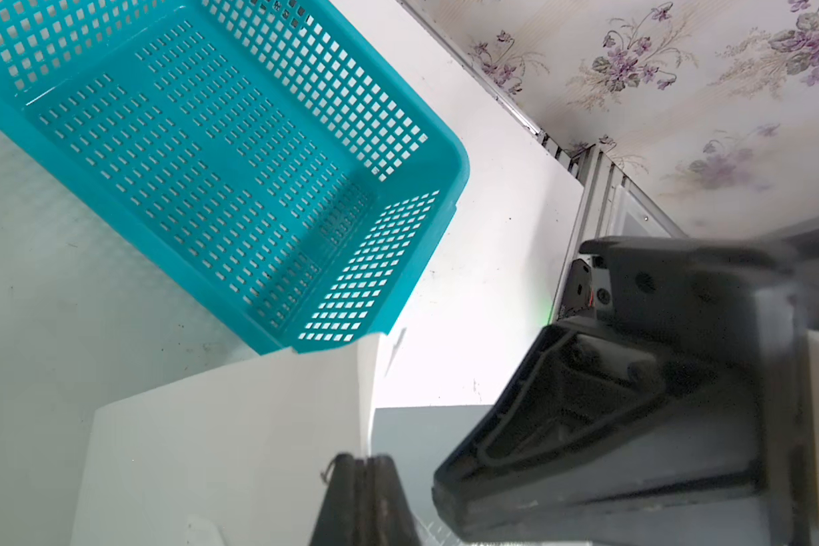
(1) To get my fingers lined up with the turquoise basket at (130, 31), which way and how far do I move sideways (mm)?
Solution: left: 219
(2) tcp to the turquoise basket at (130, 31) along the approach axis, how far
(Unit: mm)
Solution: 382
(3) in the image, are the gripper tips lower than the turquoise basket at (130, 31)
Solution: yes
